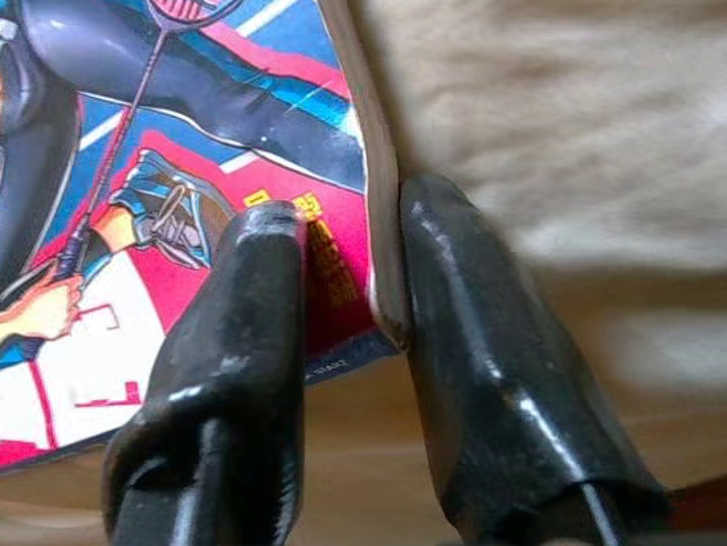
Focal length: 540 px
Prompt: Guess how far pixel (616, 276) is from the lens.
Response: 9.4 centimetres

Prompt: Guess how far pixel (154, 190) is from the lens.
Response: 12.2 centimetres

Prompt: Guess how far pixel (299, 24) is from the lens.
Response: 10.6 centimetres

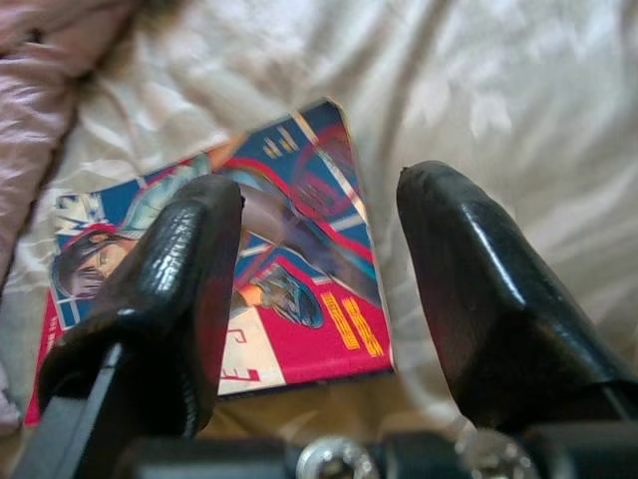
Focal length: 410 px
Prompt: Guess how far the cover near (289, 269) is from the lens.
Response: 22.1 centimetres

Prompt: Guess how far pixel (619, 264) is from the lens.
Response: 17.9 centimetres

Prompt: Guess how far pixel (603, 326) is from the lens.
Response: 17.4 centimetres

